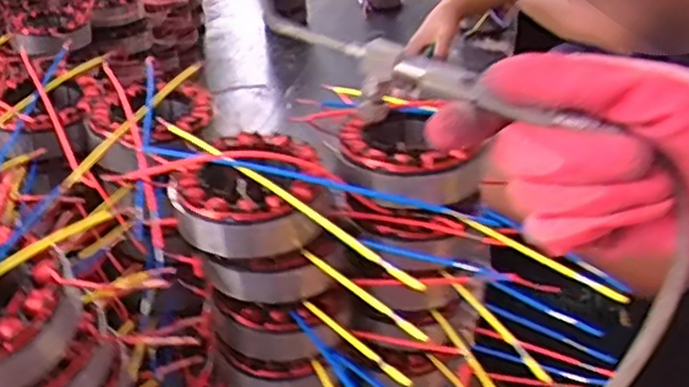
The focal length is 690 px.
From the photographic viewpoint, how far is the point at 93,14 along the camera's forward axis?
0.766 meters

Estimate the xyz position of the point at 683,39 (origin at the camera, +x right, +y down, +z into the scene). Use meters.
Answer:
(0.393, -0.180, 0.873)

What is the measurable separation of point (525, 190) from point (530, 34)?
3.076 ft

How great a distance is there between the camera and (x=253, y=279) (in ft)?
1.251

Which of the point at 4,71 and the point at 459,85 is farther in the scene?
the point at 4,71

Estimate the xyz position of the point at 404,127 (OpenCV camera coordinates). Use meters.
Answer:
(0.037, -0.042, 0.452)

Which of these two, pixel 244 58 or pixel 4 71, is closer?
pixel 4 71

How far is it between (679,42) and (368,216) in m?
0.636

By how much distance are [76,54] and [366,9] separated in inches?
25.14

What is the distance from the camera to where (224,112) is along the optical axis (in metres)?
1.095

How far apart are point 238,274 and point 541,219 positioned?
0.168 meters

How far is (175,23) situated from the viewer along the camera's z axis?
1102 mm

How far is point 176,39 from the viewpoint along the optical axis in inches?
43.72

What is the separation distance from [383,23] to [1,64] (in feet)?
2.837

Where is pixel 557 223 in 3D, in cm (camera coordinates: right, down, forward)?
(8.4, 1.2, 29.0)

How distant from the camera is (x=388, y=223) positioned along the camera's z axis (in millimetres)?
410

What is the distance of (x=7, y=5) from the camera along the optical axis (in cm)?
78.7

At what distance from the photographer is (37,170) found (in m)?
0.463

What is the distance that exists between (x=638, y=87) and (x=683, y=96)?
0.048ft

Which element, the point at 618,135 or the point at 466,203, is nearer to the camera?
the point at 618,135

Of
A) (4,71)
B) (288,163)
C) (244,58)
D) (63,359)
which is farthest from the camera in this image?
(244,58)

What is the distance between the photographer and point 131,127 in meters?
0.420

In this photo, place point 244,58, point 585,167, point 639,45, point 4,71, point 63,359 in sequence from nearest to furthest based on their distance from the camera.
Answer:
point 585,167 → point 63,359 → point 4,71 → point 639,45 → point 244,58
